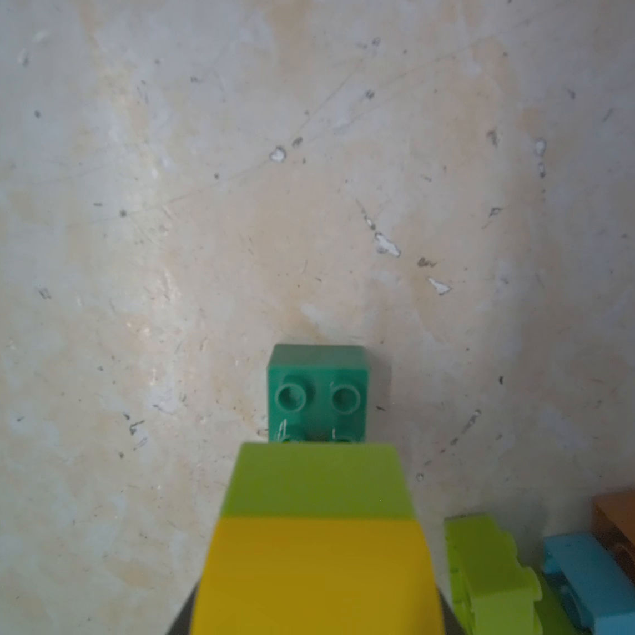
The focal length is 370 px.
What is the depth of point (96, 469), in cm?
14.7
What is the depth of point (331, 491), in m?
0.070
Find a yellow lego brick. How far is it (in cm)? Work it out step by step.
Position in the image: (293, 575)
Edges: (202, 575), (433, 575)
Apparent size = 433 - 202 = 231 px
Physical size ~ 3.7 cm
Depth = focal length * physical size / apparent size = 370 * 3.7 / 231 = 5.9 cm
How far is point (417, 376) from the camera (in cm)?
13.3
